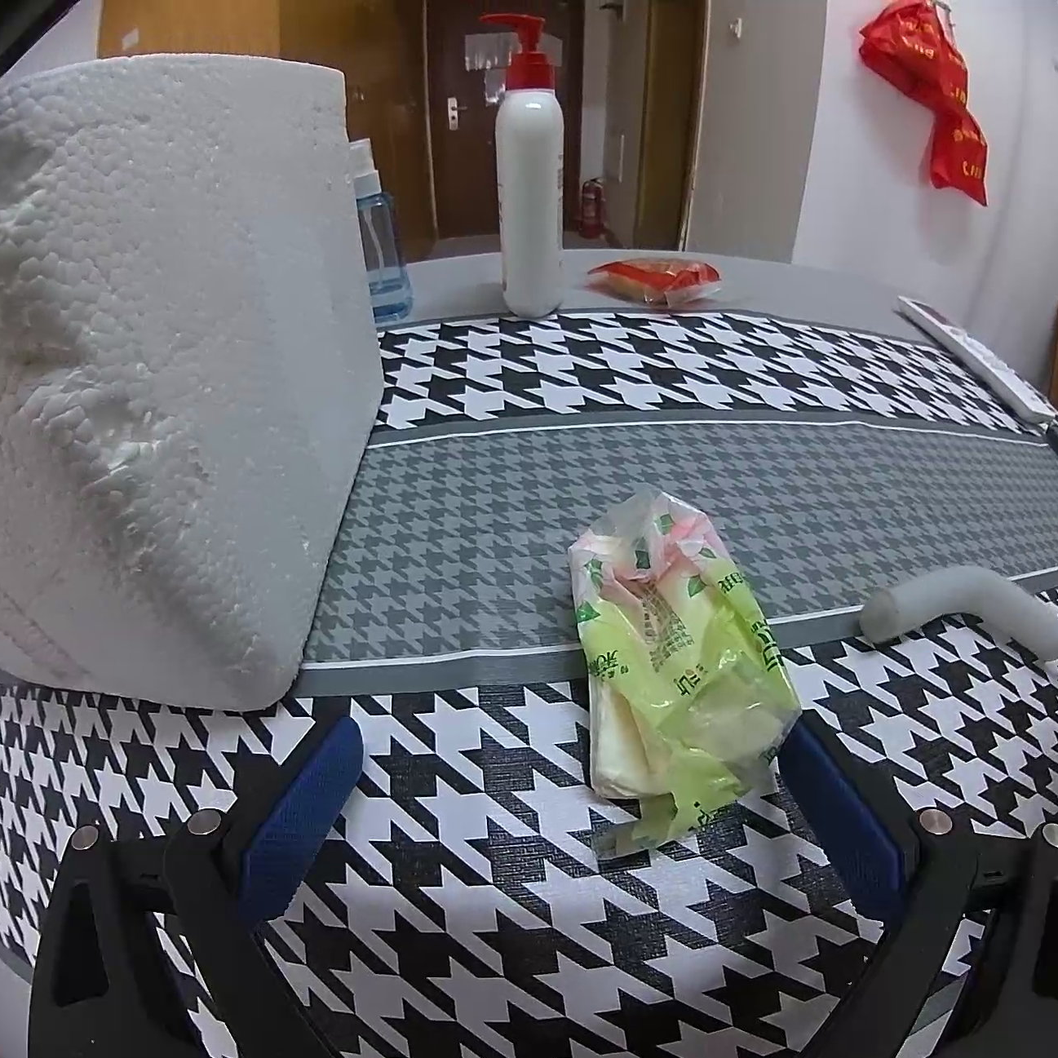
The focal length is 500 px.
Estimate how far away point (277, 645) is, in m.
0.116
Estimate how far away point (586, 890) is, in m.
0.098
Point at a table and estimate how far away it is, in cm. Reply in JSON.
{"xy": [484, 939], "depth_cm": 8.9}
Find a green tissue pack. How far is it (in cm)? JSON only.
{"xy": [671, 653], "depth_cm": 10.6}
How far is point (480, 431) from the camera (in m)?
0.203
